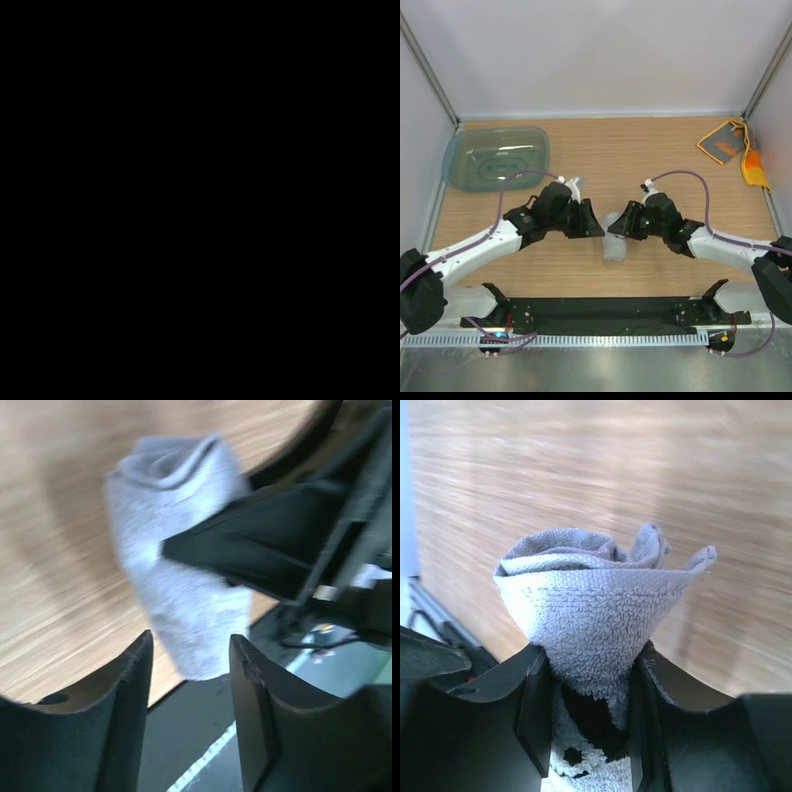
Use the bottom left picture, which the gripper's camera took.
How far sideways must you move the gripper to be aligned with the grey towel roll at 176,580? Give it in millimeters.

11 mm to the left

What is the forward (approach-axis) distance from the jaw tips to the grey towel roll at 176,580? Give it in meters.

0.045 m

